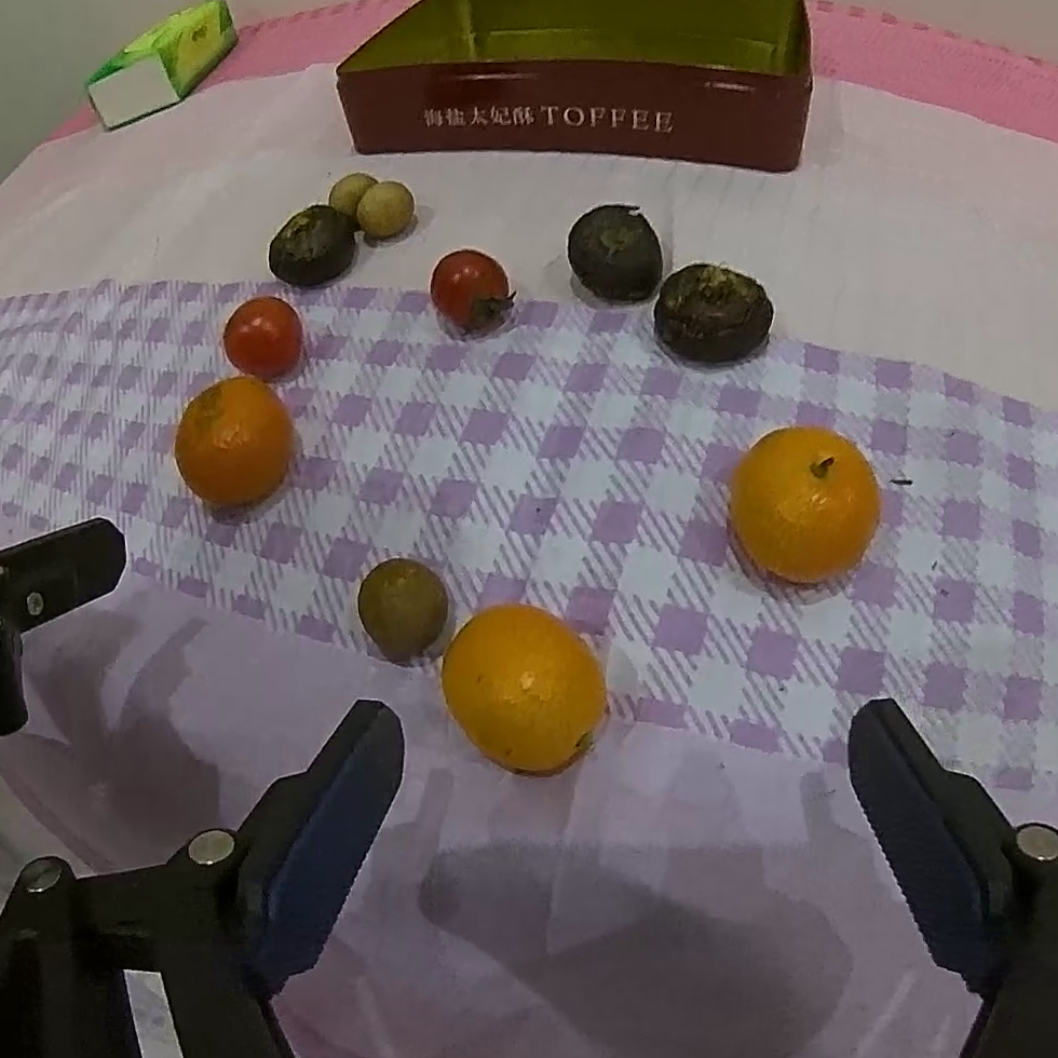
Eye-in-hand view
Prompt: A horizontal scan of the image sees the orange fruit at (803, 494) before the small red tomato at (263, 334). At which edge, left or right, does the scan finish?
Response: left

Prompt: To crop the small red tomato at (263, 334) out of the photo while keeping the orange fruit at (803, 494), which edge should you trim from: top or bottom?
Response: top

Prompt: If the picture were rotated 90 degrees clockwise, would the orange fruit at (803, 494) appear above or below the small red tomato at (263, 334)?
Response: below

Prompt: Scanning the photo from top to bottom, which of the small red tomato at (263, 334) or the orange fruit at (803, 494) would you reach first?
Response: the small red tomato

